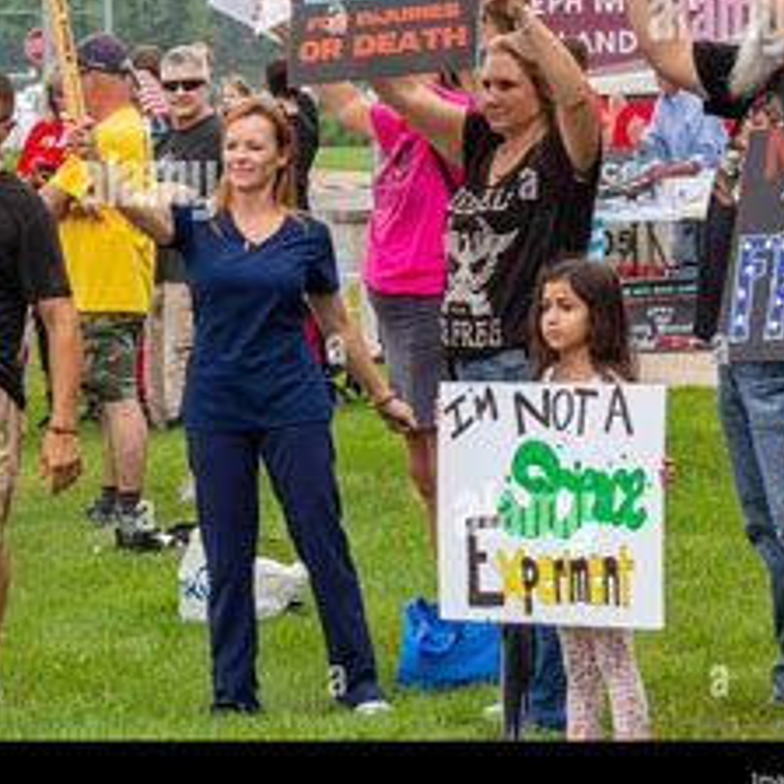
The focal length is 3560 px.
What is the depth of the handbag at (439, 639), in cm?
1082.0
